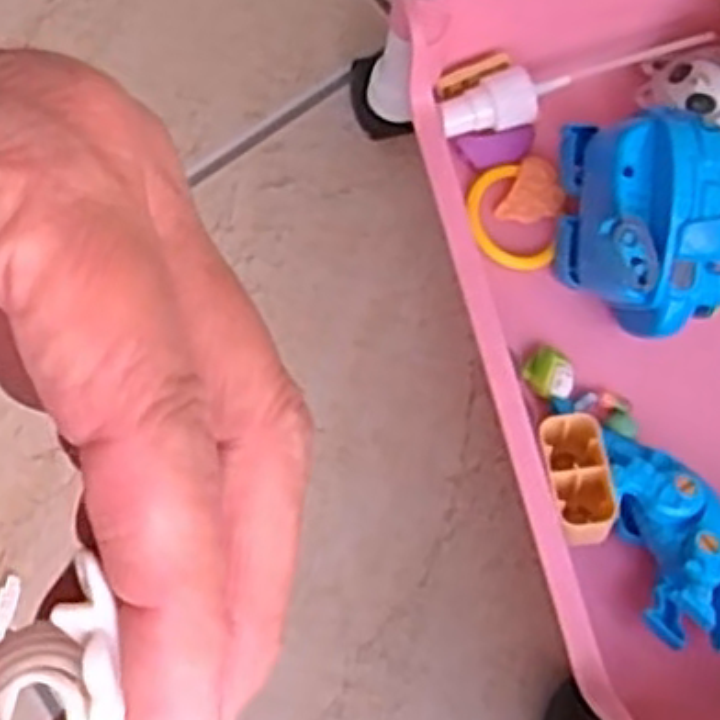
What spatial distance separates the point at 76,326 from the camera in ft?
0.45

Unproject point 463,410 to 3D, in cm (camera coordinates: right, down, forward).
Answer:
(4.4, 2.1, 49.5)

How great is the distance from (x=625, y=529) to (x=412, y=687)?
0.11 meters

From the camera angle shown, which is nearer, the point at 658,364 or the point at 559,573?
the point at 559,573

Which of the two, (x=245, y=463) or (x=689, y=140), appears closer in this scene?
(x=245, y=463)

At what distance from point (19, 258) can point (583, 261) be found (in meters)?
0.33

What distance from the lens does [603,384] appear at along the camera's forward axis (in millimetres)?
451

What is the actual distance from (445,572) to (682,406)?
115 mm

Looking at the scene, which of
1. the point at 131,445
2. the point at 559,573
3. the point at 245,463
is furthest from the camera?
the point at 559,573

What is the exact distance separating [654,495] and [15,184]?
31.4 cm

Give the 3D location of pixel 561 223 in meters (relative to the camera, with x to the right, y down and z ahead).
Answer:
(0.077, -0.053, 0.449)

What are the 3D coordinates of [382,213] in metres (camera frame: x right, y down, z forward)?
(0.010, -0.067, 0.520)

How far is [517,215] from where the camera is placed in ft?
1.50

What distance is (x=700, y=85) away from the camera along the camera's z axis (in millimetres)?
450

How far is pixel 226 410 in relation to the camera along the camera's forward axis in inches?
6.23

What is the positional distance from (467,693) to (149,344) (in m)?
0.36

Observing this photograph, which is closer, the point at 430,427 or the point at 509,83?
the point at 509,83

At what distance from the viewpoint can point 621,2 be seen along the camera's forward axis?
44.6cm

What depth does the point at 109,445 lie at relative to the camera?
0.452 ft

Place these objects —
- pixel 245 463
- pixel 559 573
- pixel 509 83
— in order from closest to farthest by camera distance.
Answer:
1. pixel 245 463
2. pixel 559 573
3. pixel 509 83

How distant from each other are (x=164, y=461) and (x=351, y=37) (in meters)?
0.42

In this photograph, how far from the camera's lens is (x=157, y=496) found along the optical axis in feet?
0.45

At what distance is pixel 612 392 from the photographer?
0.45m
